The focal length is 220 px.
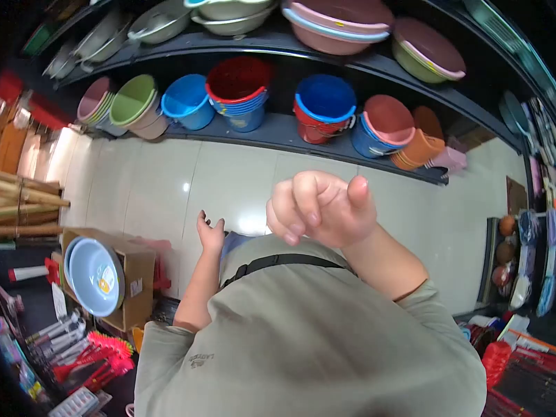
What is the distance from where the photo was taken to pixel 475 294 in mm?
1456

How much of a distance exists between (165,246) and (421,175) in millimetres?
2101

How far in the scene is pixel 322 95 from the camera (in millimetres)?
1205

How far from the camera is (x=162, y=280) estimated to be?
1377mm

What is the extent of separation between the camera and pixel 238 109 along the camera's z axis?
1.07m

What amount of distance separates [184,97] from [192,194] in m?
0.72

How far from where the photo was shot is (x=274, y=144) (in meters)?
1.48

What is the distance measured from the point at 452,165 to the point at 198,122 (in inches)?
78.39

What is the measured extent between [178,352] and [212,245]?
0.959ft

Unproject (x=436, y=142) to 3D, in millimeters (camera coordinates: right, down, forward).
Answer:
(1074, -464, 1122)

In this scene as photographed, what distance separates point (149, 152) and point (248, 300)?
1.65 metres

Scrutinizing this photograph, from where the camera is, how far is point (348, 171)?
5.206ft

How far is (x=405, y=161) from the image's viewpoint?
1.36 meters

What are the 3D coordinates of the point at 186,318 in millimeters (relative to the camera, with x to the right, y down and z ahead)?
(-204, 234, 389)

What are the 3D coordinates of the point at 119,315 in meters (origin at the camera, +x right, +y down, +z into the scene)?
(-0.718, 0.465, 0.668)

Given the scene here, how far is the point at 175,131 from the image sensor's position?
145.8cm

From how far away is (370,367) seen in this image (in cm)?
15.0
